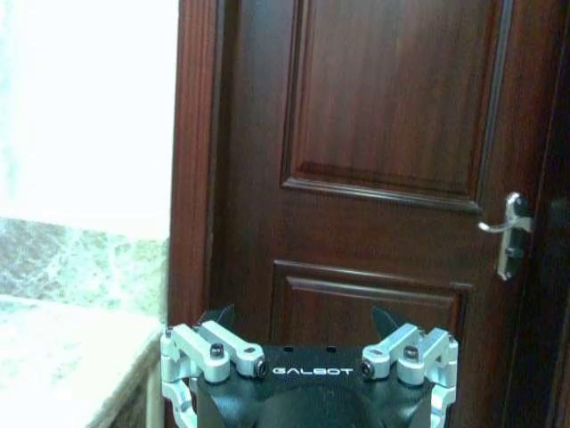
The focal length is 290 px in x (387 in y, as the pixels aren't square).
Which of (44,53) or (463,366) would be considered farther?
(463,366)

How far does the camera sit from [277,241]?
61.5 cm

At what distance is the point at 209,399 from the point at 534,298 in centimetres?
71.8

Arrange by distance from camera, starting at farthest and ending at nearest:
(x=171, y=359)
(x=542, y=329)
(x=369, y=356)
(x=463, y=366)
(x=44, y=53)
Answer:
1. (x=463, y=366)
2. (x=542, y=329)
3. (x=44, y=53)
4. (x=171, y=359)
5. (x=369, y=356)

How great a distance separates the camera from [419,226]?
2.007 ft

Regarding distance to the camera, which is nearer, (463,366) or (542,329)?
(542,329)

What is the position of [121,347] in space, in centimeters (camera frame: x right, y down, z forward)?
(-25.5, 14.9, 44.9)

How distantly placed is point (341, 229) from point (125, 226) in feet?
1.359

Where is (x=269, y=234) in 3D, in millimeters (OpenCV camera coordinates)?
(-37, 25, 614)

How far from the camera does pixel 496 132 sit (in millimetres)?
594

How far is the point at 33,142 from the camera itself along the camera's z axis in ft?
1.697

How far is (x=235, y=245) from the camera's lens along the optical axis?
2.019 feet

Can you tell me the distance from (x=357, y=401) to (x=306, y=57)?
55.1 cm

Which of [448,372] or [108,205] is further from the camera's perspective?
[108,205]

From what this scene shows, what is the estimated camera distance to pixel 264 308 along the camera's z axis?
0.630 meters

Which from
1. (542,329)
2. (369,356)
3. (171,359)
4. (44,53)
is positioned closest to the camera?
(369,356)

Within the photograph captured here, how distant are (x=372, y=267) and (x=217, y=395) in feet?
1.785

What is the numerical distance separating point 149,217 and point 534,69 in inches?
30.80

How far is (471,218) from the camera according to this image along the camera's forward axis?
2.000 feet

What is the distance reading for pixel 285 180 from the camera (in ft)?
1.979

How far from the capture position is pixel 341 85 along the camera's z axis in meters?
0.585

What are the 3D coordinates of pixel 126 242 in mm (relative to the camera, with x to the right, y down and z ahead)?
(-281, 33, 512)

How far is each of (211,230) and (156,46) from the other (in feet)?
0.841
